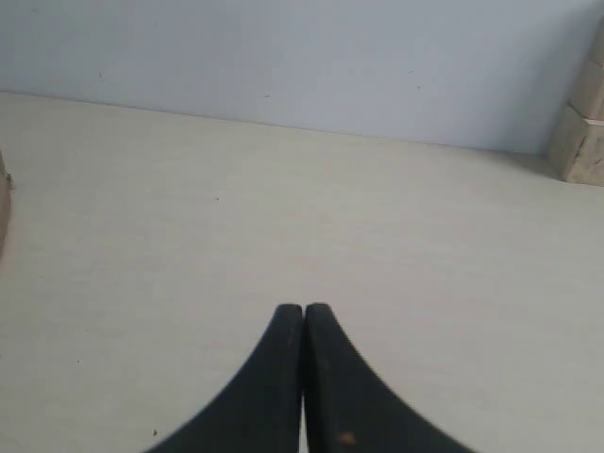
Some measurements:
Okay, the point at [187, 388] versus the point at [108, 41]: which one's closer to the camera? Should be the point at [187, 388].
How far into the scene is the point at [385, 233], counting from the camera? It's roughly 47.3 centimetres from the lens.
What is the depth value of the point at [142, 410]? Roughly 29.1 centimetres.
